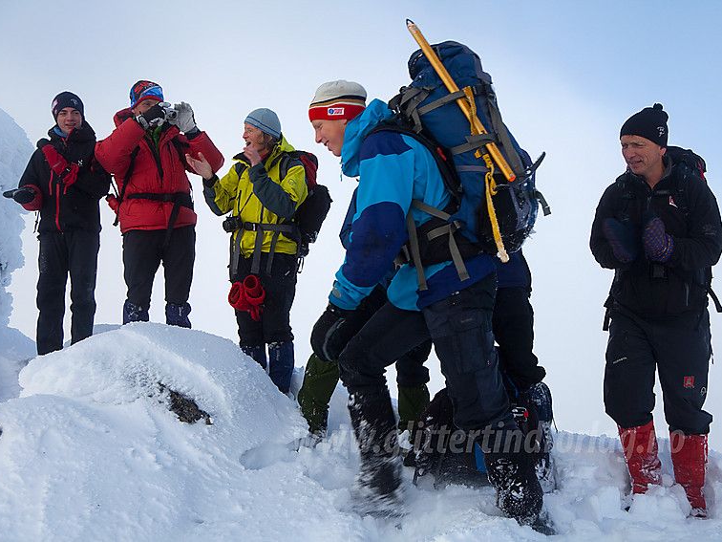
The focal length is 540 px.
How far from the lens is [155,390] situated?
3.39 meters

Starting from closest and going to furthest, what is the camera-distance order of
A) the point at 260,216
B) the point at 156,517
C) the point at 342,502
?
the point at 156,517 < the point at 342,502 < the point at 260,216

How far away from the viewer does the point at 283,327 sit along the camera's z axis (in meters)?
4.76

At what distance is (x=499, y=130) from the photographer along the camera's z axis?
282cm

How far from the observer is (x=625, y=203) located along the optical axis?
12.9 feet

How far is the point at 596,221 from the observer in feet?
13.2

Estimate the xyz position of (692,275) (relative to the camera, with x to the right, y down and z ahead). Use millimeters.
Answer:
(2313, 33, 3658)

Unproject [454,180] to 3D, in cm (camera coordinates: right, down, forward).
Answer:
(51, -49, 290)

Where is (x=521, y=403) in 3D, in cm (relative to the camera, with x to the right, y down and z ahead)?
(106, 87, 348)

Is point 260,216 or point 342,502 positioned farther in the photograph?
point 260,216

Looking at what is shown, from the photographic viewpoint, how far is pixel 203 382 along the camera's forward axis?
3.58 metres

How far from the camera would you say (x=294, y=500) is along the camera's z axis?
116 inches

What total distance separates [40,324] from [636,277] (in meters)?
5.63

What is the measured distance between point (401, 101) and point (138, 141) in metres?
3.09

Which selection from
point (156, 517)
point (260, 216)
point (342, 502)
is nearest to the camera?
point (156, 517)

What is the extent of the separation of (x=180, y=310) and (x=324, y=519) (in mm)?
2968

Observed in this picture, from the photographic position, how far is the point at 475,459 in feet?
11.5

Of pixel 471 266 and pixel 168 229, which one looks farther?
pixel 168 229

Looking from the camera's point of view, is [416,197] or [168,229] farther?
[168,229]

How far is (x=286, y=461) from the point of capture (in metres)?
3.51

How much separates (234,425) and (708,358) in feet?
10.8

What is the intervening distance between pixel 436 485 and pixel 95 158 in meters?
4.67

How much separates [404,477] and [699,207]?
273 centimetres
